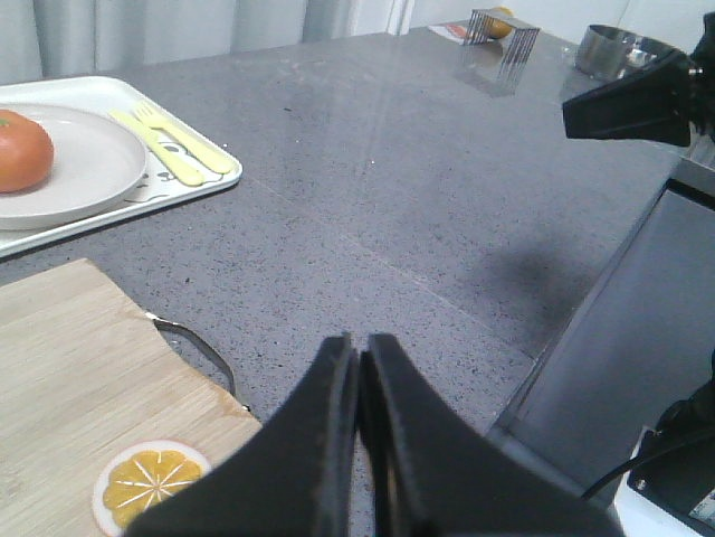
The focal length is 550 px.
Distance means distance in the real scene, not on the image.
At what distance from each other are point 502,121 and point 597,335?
1.750 feet

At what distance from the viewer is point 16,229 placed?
42.6 cm

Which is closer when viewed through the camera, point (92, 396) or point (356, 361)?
point (356, 361)

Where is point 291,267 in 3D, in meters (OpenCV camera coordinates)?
(-0.058, 0.021, 0.468)

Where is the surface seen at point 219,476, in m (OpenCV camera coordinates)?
(-0.017, 0.028, 0.067)

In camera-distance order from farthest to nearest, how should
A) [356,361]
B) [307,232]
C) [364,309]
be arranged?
[307,232] → [364,309] → [356,361]

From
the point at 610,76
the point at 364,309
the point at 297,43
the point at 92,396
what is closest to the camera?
the point at 92,396

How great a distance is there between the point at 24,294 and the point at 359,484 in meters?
0.248

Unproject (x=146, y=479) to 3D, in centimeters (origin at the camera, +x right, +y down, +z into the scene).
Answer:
(-10.6, 11.8, 27.6)

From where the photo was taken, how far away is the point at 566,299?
52.0cm

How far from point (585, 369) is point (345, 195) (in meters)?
0.853

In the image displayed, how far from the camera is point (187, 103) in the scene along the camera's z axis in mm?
696

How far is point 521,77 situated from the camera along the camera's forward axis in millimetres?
1141

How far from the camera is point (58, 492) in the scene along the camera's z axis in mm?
266

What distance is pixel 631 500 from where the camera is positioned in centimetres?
46.6

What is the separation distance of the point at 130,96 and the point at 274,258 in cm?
33.2

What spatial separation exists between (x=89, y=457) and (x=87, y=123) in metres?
0.385

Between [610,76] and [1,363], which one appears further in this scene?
[610,76]

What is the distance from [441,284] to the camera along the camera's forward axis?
495mm

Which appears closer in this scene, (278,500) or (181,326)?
(278,500)

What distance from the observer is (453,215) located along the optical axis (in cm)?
60.6

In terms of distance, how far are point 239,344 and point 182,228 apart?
145 millimetres

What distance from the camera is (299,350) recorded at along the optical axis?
0.394 m
